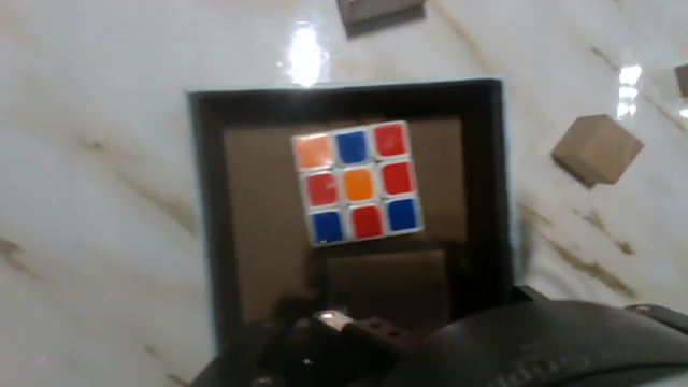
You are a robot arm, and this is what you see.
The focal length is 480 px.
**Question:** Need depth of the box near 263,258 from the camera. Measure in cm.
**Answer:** 29.3

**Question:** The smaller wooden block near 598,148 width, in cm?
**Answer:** 4.0

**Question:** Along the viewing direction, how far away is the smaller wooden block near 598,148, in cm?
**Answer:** 27.3

